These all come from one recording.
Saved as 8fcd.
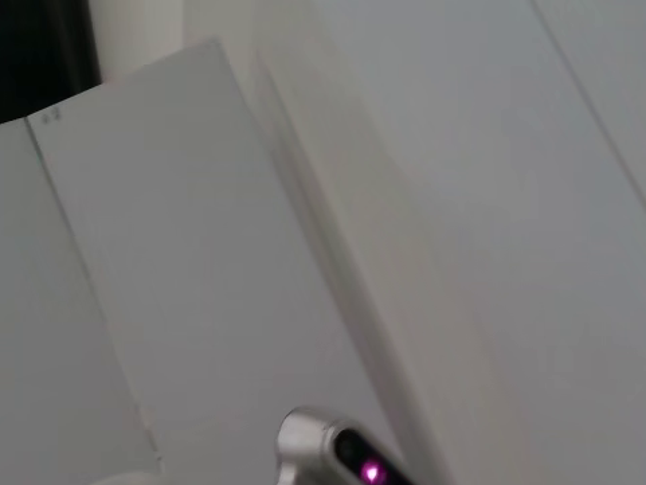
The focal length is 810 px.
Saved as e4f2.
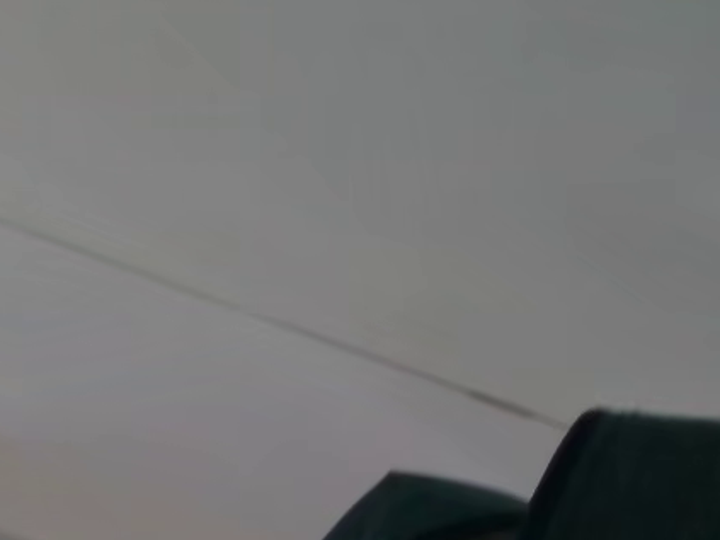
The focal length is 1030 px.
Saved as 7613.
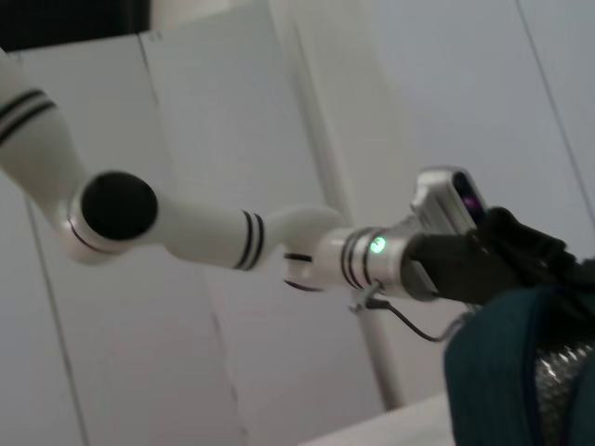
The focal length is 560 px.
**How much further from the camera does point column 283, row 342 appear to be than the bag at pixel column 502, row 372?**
1277 millimetres.

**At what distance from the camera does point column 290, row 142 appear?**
1528 millimetres.

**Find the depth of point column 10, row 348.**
1446 millimetres.

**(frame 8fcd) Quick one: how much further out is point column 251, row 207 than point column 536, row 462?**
512 millimetres.

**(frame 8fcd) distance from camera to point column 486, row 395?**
934 millimetres.

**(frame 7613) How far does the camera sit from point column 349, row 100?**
1281 millimetres.

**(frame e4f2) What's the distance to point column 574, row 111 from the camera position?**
484 millimetres.

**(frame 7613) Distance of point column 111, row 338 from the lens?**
1490 millimetres.

